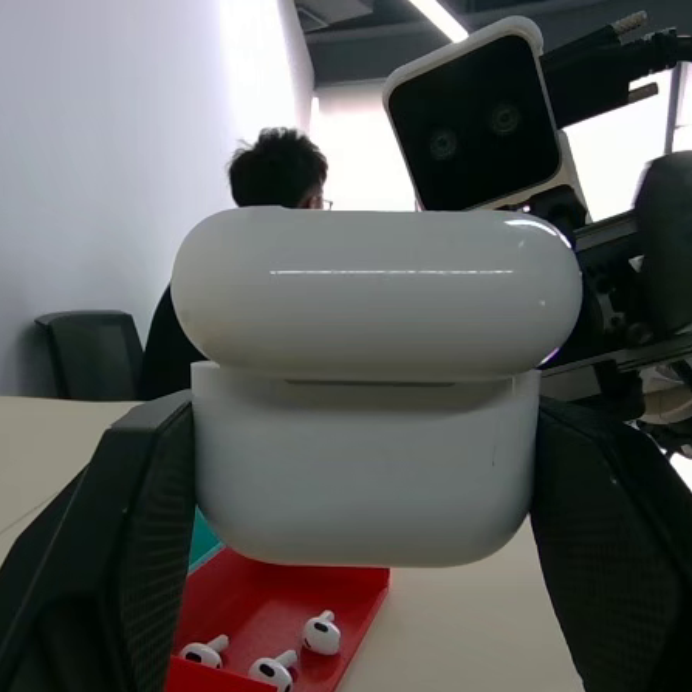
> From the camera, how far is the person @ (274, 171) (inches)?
About 42.0 inches.
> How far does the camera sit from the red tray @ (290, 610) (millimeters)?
Depth: 338 millimeters.
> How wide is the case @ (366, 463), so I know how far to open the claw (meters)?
Around 0.050 meters, I'd say.
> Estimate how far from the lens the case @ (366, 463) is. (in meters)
Approximately 0.085 meters.
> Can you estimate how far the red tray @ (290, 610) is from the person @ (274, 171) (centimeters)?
Just about 87.9 centimeters.
